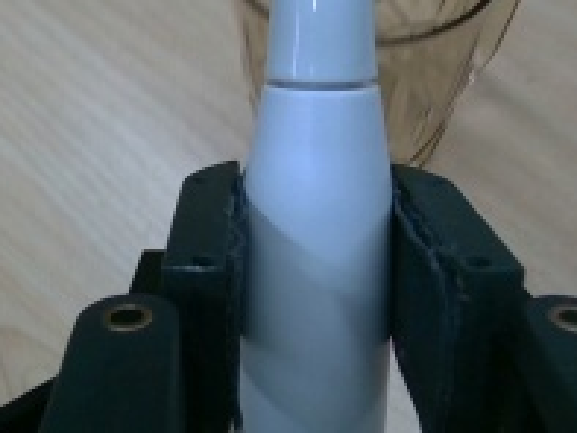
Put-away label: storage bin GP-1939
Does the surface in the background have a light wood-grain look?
Yes, it does.
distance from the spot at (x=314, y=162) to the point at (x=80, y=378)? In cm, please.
4.2 centimetres.
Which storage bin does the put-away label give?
GP-1939
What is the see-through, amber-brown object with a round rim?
It is an amber-tinted glass or similar clear container.
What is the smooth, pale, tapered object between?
It is between the two black jaws of the gripper.
